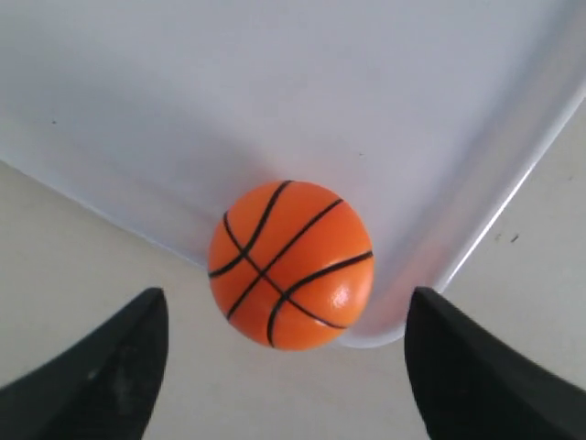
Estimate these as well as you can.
deeper of the white tray and the orange ball: the white tray
the orange ball_width: 5 centimetres
3D distance between the orange ball seen at (x=290, y=266) and the white tray seen at (x=275, y=101): 8 centimetres
